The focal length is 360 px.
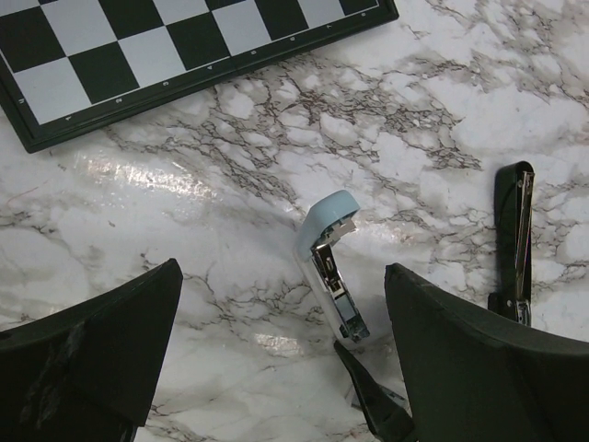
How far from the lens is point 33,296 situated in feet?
0.864

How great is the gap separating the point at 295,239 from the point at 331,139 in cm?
9.7

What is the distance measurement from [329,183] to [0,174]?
0.829ft

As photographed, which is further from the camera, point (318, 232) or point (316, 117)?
point (316, 117)

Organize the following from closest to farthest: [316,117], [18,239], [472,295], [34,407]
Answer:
[34,407] → [18,239] → [316,117] → [472,295]

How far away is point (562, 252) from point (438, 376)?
41.8 centimetres

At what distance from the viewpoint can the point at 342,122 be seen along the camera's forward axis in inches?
12.97

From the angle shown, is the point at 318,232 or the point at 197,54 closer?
the point at 318,232

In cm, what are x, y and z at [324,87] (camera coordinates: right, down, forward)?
(2.5, -12.4, 32.3)

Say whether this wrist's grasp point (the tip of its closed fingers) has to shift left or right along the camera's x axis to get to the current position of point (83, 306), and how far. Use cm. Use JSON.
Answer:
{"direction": "left", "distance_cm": 5.1}

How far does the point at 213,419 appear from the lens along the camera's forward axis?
0.996ft

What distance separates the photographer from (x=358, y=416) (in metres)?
0.342

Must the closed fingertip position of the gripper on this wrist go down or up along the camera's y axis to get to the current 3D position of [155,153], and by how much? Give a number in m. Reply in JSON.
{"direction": "up", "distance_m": 0.076}

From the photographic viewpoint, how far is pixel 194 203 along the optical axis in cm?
29.4

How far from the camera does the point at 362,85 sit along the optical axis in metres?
0.334

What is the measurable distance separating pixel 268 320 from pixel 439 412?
0.763 ft

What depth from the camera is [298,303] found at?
322 mm

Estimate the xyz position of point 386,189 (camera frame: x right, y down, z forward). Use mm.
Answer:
(86, -34, 344)

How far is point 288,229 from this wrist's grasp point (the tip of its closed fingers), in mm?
169

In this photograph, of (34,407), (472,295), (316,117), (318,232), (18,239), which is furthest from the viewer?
(472,295)

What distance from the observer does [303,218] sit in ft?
1.055

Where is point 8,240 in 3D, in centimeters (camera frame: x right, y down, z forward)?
(-20.9, 1.1, 25.8)

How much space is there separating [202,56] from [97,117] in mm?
89

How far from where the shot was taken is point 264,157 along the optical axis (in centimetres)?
31.0

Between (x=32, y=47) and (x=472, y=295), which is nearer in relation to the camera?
(x=32, y=47)

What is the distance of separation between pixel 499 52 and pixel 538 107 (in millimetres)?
77

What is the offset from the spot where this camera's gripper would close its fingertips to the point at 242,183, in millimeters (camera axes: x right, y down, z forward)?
(-40, -54, 156)
